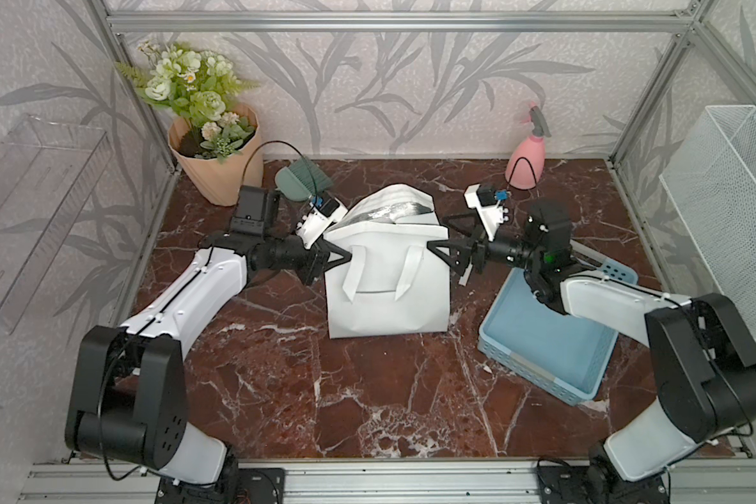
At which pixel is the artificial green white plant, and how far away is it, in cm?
(214, 130), 101.2 cm
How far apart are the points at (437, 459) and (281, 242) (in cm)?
44.8
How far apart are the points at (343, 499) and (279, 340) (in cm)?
29.5
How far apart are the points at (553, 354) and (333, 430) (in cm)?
43.7
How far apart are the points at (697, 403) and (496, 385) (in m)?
0.443
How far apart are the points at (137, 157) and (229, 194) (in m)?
0.254
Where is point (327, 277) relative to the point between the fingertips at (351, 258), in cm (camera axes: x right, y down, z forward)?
-4.2, 3.3, -0.6
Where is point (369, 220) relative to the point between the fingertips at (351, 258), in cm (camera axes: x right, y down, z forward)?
3.2, -6.7, 0.1
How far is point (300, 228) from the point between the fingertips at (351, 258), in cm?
12.3
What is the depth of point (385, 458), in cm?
79.3
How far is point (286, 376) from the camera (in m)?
0.877
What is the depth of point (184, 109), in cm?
93.0
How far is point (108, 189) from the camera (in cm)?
100.5
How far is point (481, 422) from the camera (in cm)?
82.3
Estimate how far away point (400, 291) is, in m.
0.832
